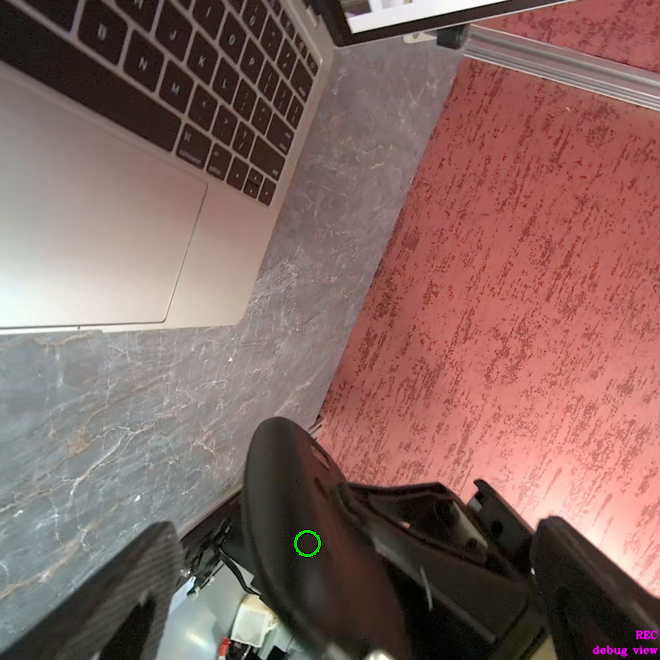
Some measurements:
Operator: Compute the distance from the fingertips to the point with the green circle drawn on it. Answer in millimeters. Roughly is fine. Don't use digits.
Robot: thirteen millimetres
